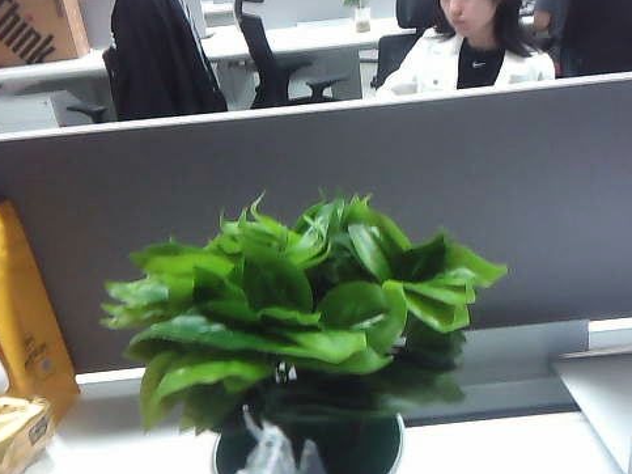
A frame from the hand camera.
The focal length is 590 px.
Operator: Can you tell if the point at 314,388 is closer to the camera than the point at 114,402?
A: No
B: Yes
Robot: B
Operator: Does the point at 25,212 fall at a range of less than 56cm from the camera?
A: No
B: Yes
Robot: A
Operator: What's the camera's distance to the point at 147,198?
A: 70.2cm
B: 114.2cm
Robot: A
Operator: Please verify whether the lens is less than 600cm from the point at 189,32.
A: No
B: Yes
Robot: B
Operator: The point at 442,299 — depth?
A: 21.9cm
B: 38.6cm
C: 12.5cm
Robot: B
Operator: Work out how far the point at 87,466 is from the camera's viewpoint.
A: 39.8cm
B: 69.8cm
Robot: B
